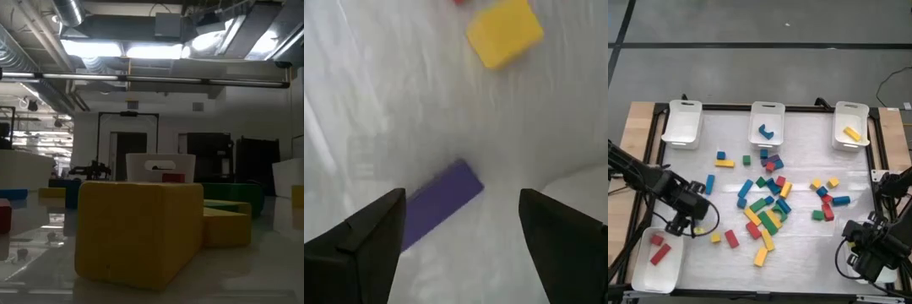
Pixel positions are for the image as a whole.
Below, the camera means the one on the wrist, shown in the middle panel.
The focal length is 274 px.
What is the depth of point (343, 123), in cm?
18.2
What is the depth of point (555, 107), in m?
0.19
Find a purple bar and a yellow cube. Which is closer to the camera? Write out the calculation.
Purple bar: at (414, 214), depth ≈ 17.7 cm
Yellow cube: at (503, 31), depth ≈ 14.8 cm
Depths: 14.8 < 17.7
Answer: yellow cube
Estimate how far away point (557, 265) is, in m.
0.08
